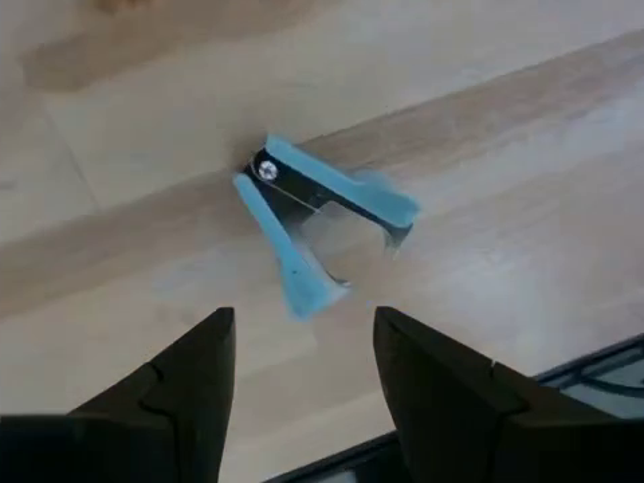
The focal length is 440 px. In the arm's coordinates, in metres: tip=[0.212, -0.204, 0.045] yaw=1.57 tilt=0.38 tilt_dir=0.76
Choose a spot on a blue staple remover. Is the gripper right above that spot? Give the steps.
Blue staple remover: pixel (287, 183)
Where the gripper would land: (271, 257)
Gap right in the image ≈ 0.007 m
Gap up in the image ≈ 0.021 m
Image right, in the arm's axes = (cos(yaw), sin(yaw)) = (cos(1.57), sin(1.57)) = (0.001, 1.000)
Image up, in the arm's axes = (-sin(yaw), cos(yaw)) = (-1.000, 0.001)
Move = gap right × image right + gap up × image up = 0.007 × (0.001, 1.000) + 0.021 × (-1.000, 0.001) = (-0.021, 0.007) m
Target = tip + move = (0.212, -0.204) + (-0.021, 0.007) = (0.191, -0.197) m
Distance to move = √((-0.021)² + 0.007²) = 0.022 m
Lined up (within 0.02 m)? 0.022 ≥ 0.02, so no
